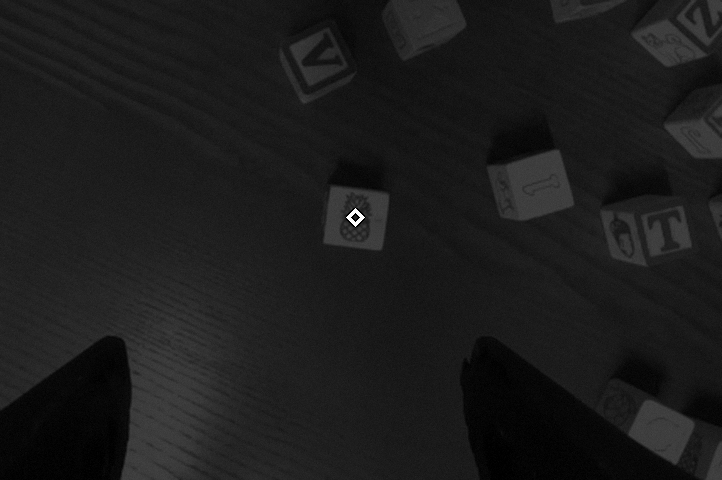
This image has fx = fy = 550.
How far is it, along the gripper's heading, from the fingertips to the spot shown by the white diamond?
~168 mm

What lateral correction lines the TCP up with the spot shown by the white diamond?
right: 32 mm

